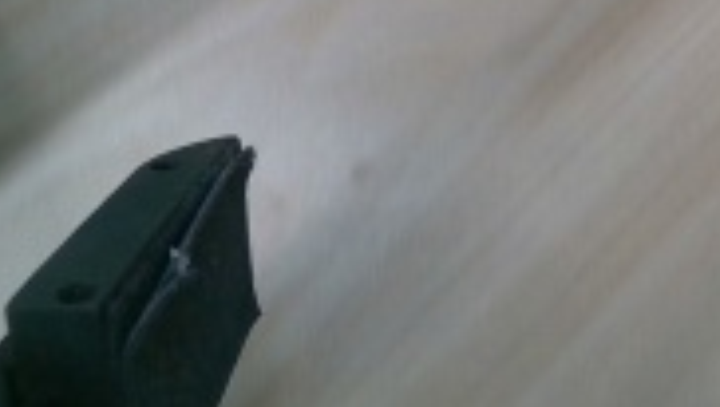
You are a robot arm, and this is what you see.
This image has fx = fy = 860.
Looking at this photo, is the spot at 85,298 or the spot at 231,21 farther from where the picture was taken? My answer is the spot at 231,21.
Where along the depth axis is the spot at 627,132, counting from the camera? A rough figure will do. Its depth is about 6 inches.
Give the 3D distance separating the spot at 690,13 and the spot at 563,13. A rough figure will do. I'd say 1 inch.
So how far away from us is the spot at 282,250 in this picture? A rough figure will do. Somewhere near 6 inches.
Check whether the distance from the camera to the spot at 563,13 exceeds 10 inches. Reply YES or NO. NO.
